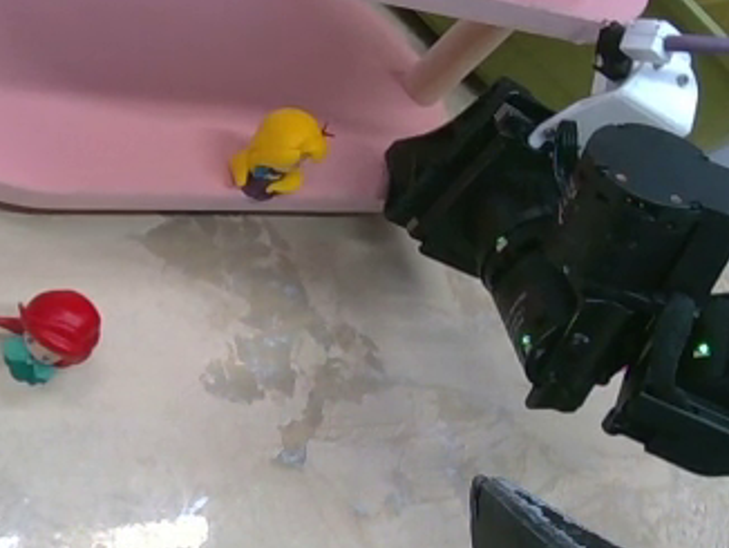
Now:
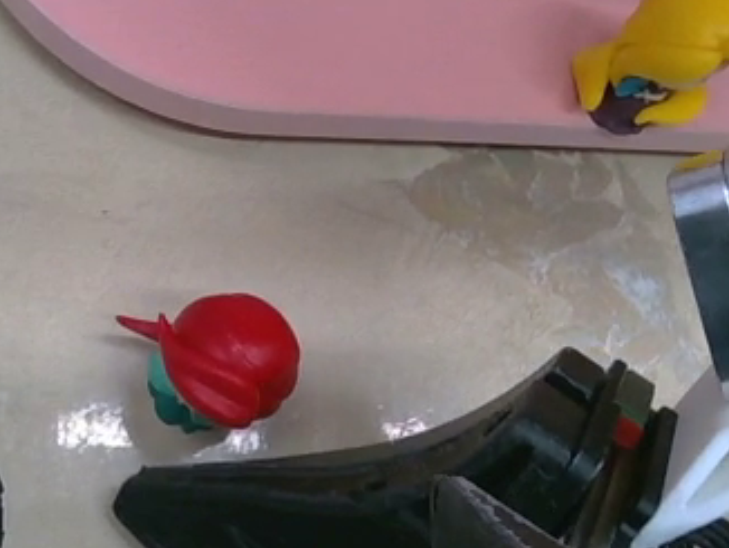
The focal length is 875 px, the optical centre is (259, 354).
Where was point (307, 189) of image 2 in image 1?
[83, 241]
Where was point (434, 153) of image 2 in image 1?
[156, 218]
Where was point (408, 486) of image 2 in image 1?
moved
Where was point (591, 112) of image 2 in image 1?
[242, 188]
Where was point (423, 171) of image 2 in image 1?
[151, 229]
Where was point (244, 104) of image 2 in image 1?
[45, 189]
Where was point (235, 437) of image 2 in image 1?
[61, 386]
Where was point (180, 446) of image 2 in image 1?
[27, 393]
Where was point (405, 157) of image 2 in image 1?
[139, 221]
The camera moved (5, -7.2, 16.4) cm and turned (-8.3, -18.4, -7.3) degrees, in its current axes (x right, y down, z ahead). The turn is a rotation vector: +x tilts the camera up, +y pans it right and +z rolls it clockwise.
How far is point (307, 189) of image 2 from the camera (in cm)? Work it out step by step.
Match in image 1: (83, 241)
Lens distortion: small
Without the rotation = (83, 241) rotated by (8.3, 18.4, 7.3) degrees = (390, 106)
Shift in x = 390 - 307 = 83 px
Pixels from centre = 390 - 259 = 131 px
Depth = (focal length * move right - pixels from centre * move ahead) / shift = (875 * 5 - 131 * 16.4) / 83 = (4375 - 2148.4) / 83 = 2226.6 / 83 = 26.8 cm
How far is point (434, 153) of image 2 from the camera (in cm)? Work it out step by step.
Match in image 1: (156, 218)
Lens distortion: small
Without the rotation = (156, 218) rotated by (8.3, 18.4, 7.3) degrees = (469, 86)
Shift in y = 86 - 153 = -67 px
Pixels from centre = 86 - 354 = -268 px
Depth = (focal length * move down - pixels from centre * move ahead) / shift = (875 * (-7.2) - (-268) * 16.4) / (-67) = (-6300 - (-4395.2)) / (-67) = -1904.8 / (-67) = 28.4 cm
